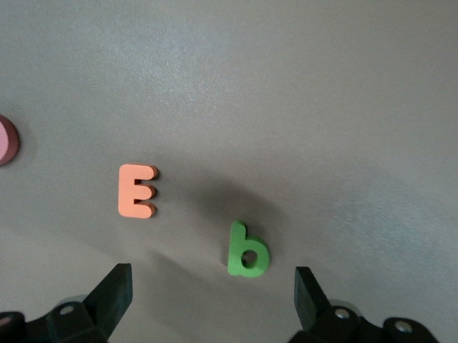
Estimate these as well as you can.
Sliding the orange letter near (132, 192) straight sideways out of the frame, which way is the shorter trip, right or left? left
During a right-to-left gripper sweep in the camera's view, is the orange letter near (132, 192) reached after or before the gripper's present spot? after
